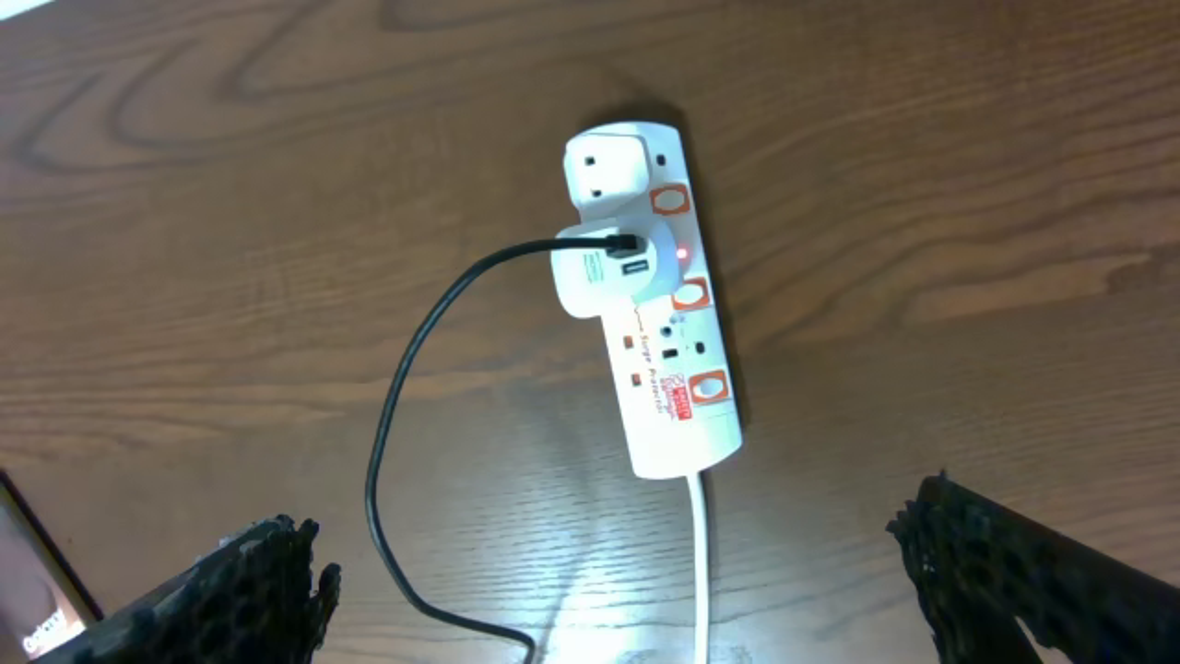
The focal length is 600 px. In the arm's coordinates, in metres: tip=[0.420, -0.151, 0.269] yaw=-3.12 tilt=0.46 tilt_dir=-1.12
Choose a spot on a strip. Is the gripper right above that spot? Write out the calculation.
Strip: at (668, 360)
Spot straight below the gripper: (677, 385)
Offset right in the picture ≈ -0.006 m
Offset up in the picture ≈ 0.014 m
Picture right, in the arm's axes = (cos(yaw), sin(yaw)) = (cos(-3.12), sin(-3.12)) = (-1.000, -0.022)
Picture up, in the arm's axes = (-sin(yaw), cos(yaw)) = (0.022, -1.000)
Move = offset right × picture right + offset up × picture up = -0.006 × (-1.000, -0.022) + 0.014 × (0.022, -1.000) = (0.006, -0.014) m
Target = tip + move = (0.420, -0.151) + (0.006, -0.014) = (0.426, -0.165) m
Length of the move = √(0.006² + (-0.014)²) = 0.015 m
Lined up (within 0.02 m)? 0.015 < 0.02, so yes
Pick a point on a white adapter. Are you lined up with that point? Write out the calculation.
White adapter: at (600, 273)
Spot straight below the gripper: (677, 385)
Offset right in the picture ≈ -0.041 m
Offset up in the picture ≈ 0.063 m
Picture right, in the arm's axes = (cos(yaw), sin(yaw)) = (cos(-3.12), sin(-3.12)) = (-1.000, -0.022)
Picture up, in the arm's axes = (-sin(yaw), cos(yaw)) = (0.022, -1.000)
Move = offset right × picture right + offset up × picture up = -0.041 × (-1.000, -0.022) + 0.063 × (0.022, -1.000) = (0.042, -0.062) m
Target = tip + move = (0.420, -0.151) + (0.042, -0.062) = (0.462, -0.213) m
Length of the move = √(0.042² + (-0.062)²) = 0.075 m
Lined up (within 0.02 m)? 0.075 ≥ 0.02, so no
